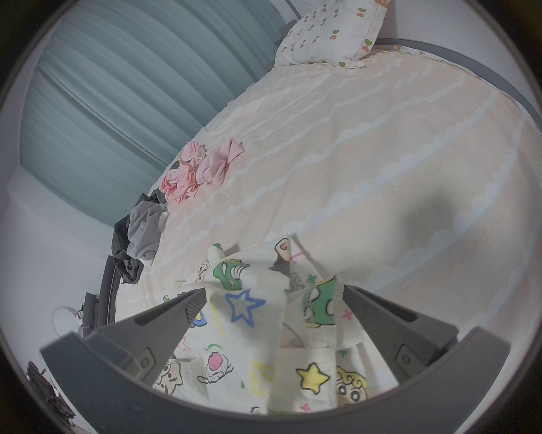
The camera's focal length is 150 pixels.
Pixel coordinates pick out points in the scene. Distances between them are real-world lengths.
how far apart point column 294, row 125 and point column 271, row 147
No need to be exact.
6 cm
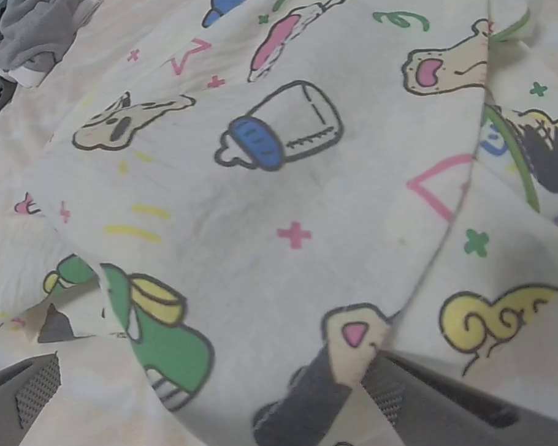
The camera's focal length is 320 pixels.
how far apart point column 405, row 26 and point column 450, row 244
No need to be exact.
8 cm
